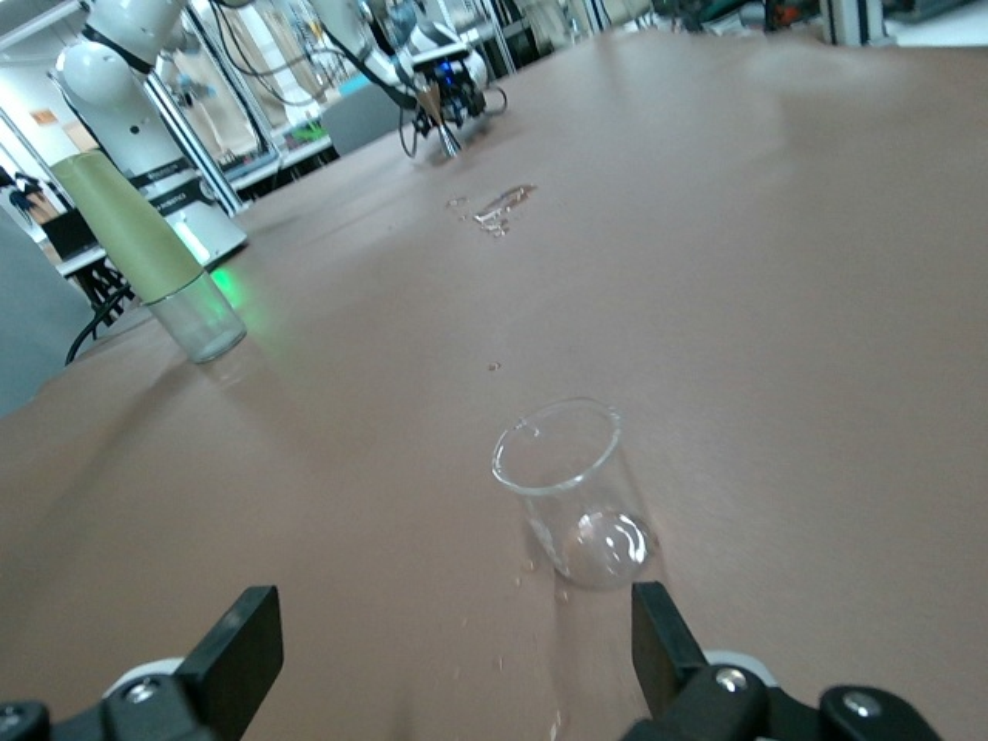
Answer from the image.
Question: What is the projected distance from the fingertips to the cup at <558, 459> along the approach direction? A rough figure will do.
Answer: Close to 14 centimeters.

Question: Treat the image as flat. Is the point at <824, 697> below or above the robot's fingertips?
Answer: In the image, the point at <824, 697> is below the robot's fingertips.

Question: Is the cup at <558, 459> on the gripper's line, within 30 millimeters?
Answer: no

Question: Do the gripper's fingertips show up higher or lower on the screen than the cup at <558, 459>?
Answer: The gripper's fingertips are lower in the photo.

